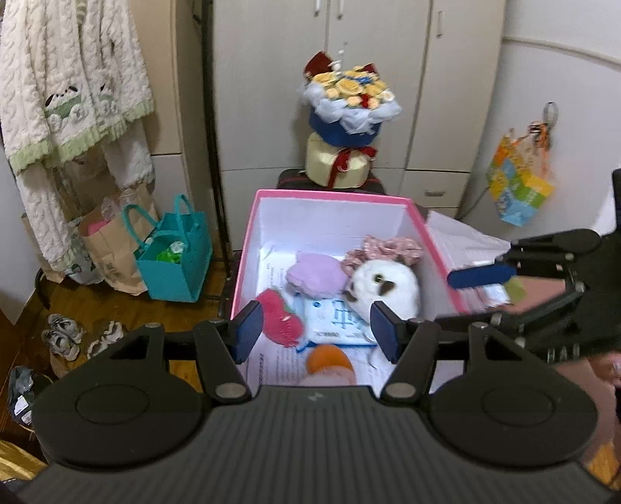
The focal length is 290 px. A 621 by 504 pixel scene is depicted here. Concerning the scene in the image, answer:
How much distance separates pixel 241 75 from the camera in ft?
2.570

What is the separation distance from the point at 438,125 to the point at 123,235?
1207 mm

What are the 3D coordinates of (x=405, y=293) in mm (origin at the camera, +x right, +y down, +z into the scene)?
(95, 57, 287)

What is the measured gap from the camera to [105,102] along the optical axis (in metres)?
0.626

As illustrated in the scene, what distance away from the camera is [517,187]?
727 mm

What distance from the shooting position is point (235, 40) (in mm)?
707

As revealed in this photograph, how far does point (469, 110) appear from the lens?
0.945 metres

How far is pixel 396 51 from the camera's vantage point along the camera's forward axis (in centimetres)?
78.9

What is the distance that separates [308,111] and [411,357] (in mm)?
940

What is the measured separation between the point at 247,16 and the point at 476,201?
3.795 ft

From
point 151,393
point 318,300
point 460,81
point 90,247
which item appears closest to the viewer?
point 151,393

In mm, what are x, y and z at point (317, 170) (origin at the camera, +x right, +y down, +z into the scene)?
(11, -202, 841)

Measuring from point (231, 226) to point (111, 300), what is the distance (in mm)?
675

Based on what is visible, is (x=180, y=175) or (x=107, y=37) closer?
(x=107, y=37)

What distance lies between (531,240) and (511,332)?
0.354ft

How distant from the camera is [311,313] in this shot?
321 mm

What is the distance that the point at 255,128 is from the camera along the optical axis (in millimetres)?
903

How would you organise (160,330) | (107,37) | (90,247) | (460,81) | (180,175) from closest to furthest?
(160,330) → (107,37) → (90,247) → (460,81) → (180,175)

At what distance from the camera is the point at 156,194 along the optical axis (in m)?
1.117

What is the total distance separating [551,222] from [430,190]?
569 mm

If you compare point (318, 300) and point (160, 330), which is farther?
point (318, 300)

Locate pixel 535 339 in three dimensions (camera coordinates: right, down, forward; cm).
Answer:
(11.8, 5.4, 11.4)

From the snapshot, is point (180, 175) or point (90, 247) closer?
point (90, 247)
